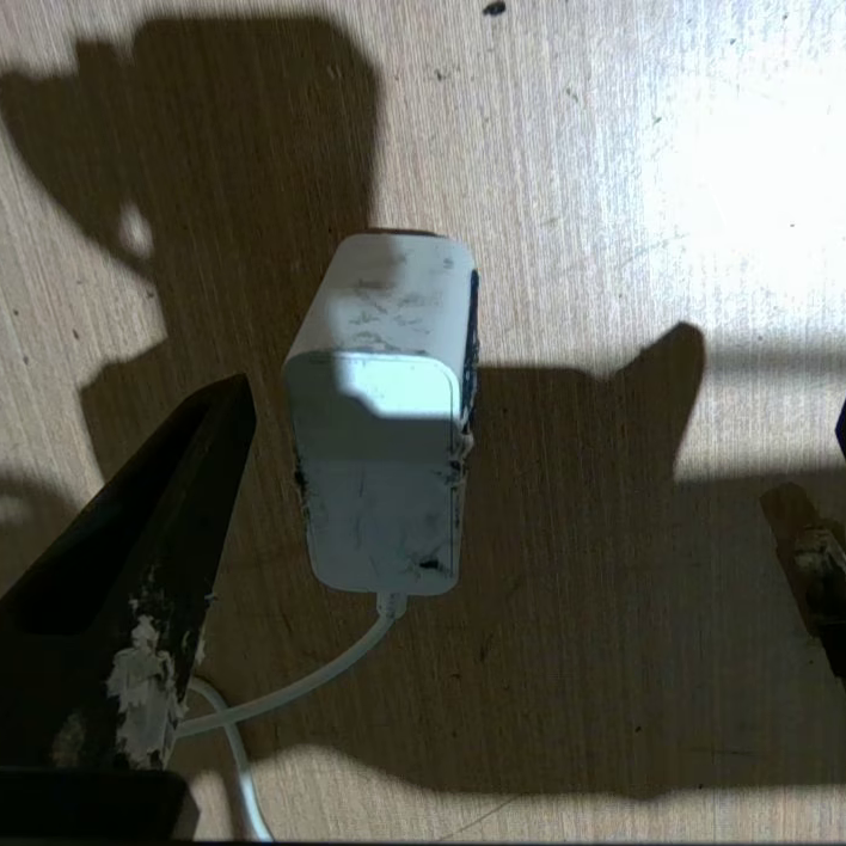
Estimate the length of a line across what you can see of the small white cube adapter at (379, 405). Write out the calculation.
Physical size ≈ 6.7 cm
Edges: (374, 592), (384, 232)
Size in the image = √((384 − 374)² + (592 − 232)²) = 360 px
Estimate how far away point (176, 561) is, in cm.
9.4
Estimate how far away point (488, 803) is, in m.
0.229
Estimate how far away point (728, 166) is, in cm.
16.1
